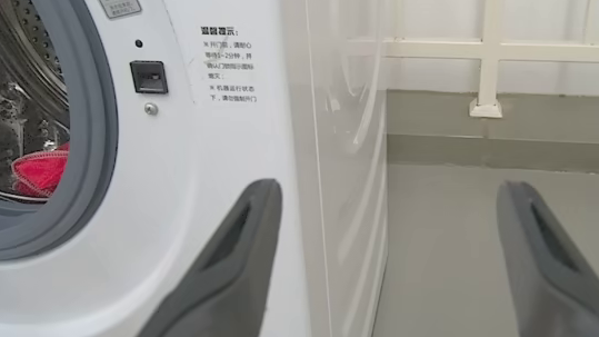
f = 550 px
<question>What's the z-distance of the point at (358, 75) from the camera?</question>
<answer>It's roughly 54.7 cm from the lens.</answer>
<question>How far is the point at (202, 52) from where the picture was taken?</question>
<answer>It's roughly 33.3 cm from the lens.</answer>
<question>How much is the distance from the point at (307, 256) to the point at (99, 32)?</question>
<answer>Around 20.4 cm, point to point.</answer>
